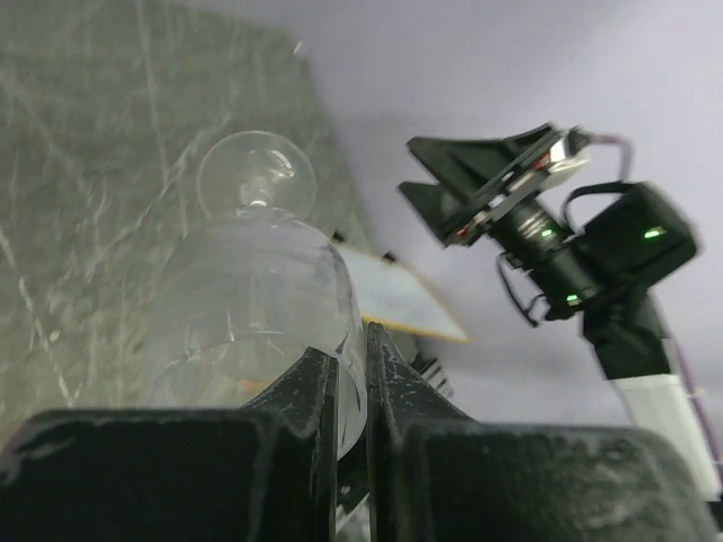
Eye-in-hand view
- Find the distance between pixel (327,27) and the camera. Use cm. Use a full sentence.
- Along the camera's viewing axis, pixel (327,27) is 89.3cm out.
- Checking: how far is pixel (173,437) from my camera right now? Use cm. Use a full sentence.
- From where the picture was taken, pixel (173,437) is about 3.3cm away.
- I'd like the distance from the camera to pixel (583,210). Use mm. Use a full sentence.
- Measured from the camera, pixel (583,210) is 711mm away.
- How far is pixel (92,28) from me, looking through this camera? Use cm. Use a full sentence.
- Along the camera's viewing axis, pixel (92,28) is 56.3cm out.
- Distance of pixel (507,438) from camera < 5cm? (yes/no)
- yes
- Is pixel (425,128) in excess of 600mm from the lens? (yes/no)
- yes
